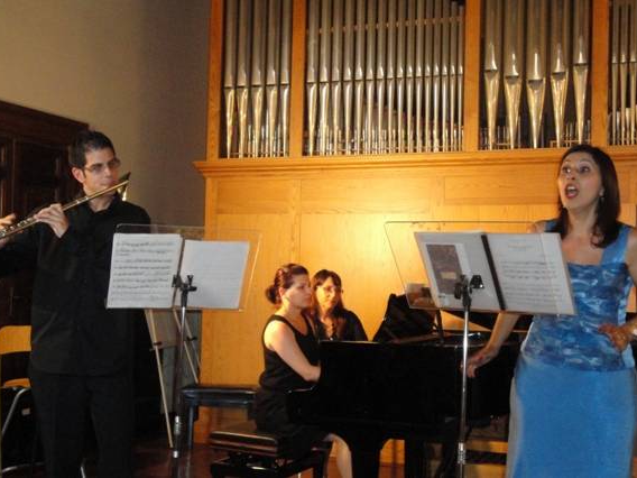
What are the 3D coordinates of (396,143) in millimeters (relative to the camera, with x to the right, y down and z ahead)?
(521, -641, 6155)

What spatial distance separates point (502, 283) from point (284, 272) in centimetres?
165

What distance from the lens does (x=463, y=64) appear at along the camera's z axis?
19.7ft

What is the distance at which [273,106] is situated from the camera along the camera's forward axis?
21.2 ft

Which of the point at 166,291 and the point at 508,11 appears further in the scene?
the point at 508,11

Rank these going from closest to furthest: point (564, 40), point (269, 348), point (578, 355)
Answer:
1. point (578, 355)
2. point (269, 348)
3. point (564, 40)

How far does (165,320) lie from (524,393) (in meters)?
4.20

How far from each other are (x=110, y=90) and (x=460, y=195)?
112 inches

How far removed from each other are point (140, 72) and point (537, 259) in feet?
17.2

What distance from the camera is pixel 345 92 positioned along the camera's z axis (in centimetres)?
628

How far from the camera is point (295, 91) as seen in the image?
20.9ft

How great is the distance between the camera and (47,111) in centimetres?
630

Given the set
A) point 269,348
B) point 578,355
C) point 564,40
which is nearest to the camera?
point 578,355

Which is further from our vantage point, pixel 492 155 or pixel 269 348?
pixel 492 155

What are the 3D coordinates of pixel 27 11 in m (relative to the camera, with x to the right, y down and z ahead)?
(-1.92, -1.50, 6.10)

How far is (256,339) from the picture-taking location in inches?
253

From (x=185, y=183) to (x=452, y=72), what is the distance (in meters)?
3.02

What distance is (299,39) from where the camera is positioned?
6.42 meters

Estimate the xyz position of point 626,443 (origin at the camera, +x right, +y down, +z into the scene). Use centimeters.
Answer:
(98, 65, 292)

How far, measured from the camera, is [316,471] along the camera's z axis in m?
4.41

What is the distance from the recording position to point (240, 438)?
13.8 feet

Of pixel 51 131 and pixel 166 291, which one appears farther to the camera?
pixel 51 131

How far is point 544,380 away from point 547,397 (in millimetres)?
55
